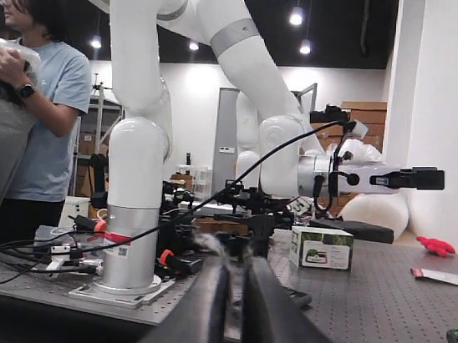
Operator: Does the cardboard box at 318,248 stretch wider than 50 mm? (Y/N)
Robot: Y
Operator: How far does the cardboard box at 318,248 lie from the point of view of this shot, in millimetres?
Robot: 1101 mm
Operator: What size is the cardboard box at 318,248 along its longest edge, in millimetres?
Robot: 163 mm
